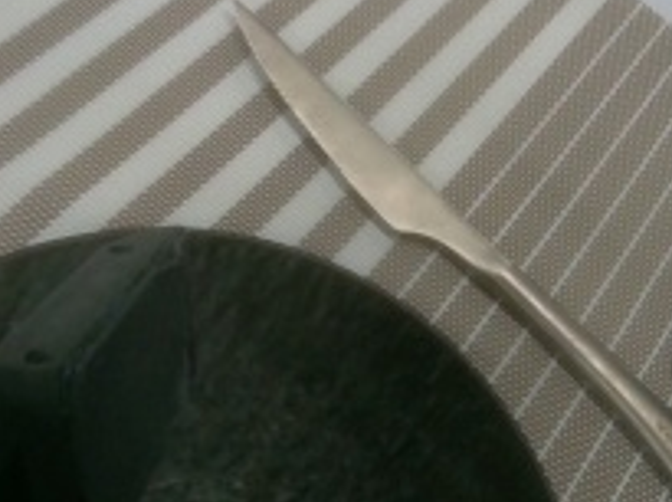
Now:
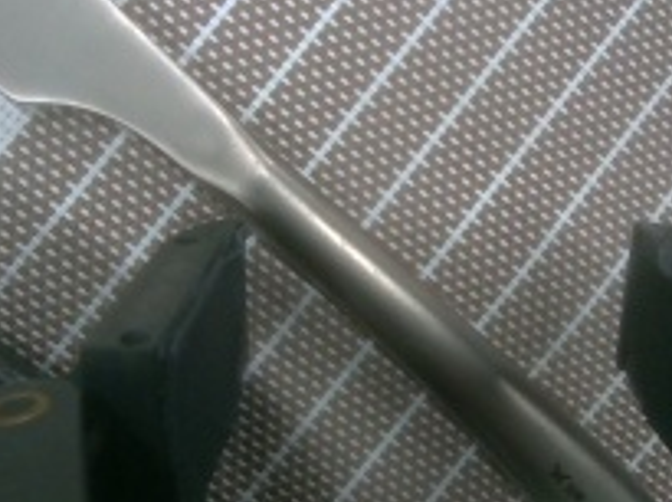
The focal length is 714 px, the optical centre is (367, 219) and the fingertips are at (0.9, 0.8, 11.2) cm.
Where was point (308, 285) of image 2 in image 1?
[523, 329]
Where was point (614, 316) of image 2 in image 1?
out of view
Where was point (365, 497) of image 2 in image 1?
[553, 456]
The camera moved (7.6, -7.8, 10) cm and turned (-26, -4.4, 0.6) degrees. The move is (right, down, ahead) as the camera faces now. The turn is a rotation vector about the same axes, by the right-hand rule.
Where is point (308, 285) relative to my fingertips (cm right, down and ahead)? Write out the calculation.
Match in image 1: (523, 329)
Lens distortion: small
With the camera's turn undone = (523, 329) rotated by (26, 4.4, -0.6) degrees = (589, -6)
Shift in y = -6 - 285 = -291 px
Pixels from centre = -6 - 219 = -225 px
Depth = (focal length * move down - pixels from centre * move ahead) / shift = (714 * (-7.8) - (-225) * 10) / (-291) = (-5569.2 - (-2250)) / (-291) = -3319.2 / (-291) = 11.4 cm
Right of the camera = (x - centre x) * depth / focal length = (308 - 367) * 11.4 / 714 = -0.9 cm
Down from the camera = (y - centre y) * depth / focal length = (285 - 219) * 11.4 / 714 = 1.1 cm
Offset = (right, down, depth) - fingertips = (-0.9, 1.1, 11.4) - (0.9, 0.8, 11.2) = (-1.8, 0.3, 0.2) cm
Would the fingertips close on that exact spot? yes
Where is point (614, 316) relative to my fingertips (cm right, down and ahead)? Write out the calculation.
Match in image 1: out of view, so can't triangulate
Depth by eye ≈ 12.1 cm
Right of the camera = (x - centre x) * depth / focal length = (614 - 367) * 12.1 / 714 = 4.2 cm
Down from the camera = (y - centre y) * depth / focal length = (316 - 219) * 12.1 / 714 = 1.6 cm
Offset = (right, down, depth) - fingertips = (4.2, 1.6, 12.1) - (0.9, 0.8, 11.2) = (3.3, 0.8, 0.9) cm
Would the fingertips close on that exact spot? maybe
